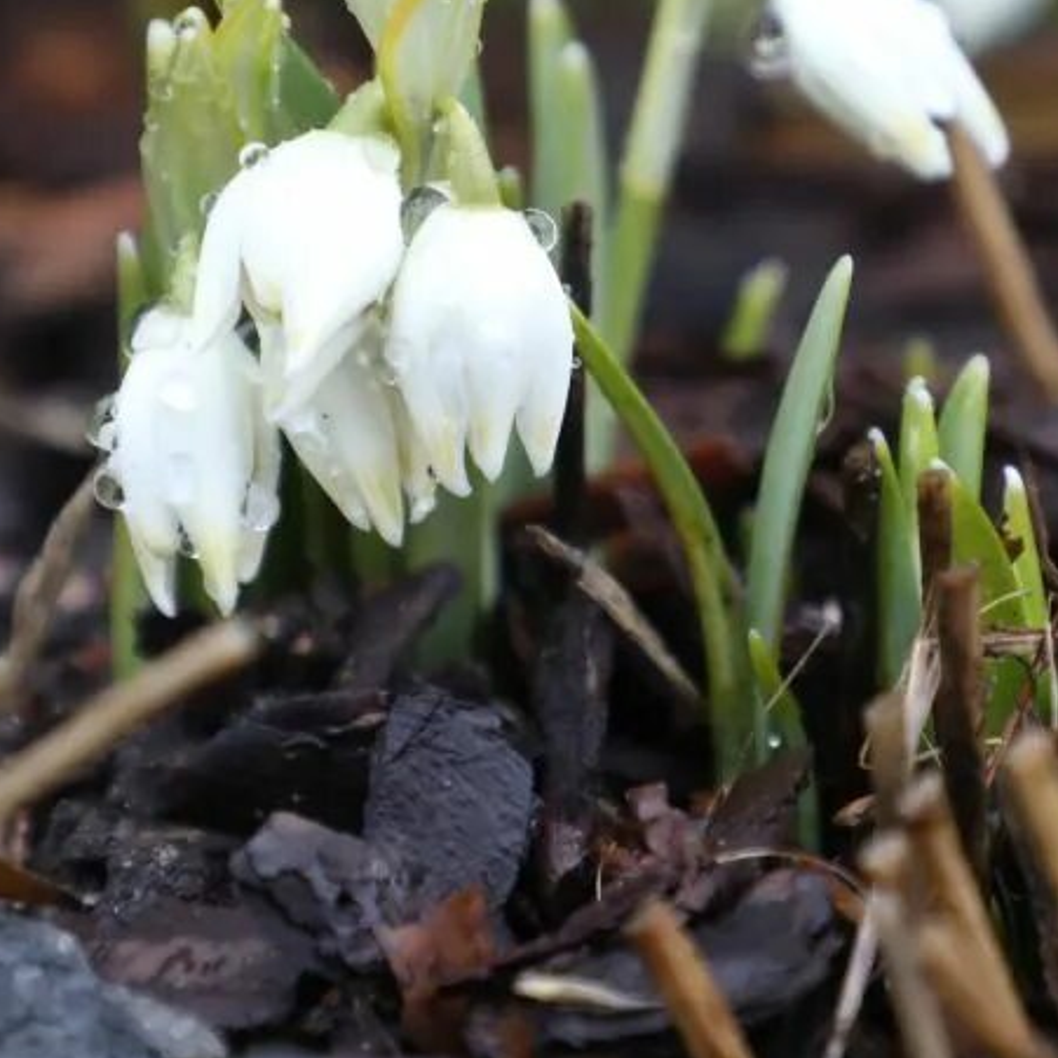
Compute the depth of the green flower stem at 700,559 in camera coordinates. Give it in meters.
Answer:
about 0.305 m
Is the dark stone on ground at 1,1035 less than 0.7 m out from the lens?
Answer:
yep
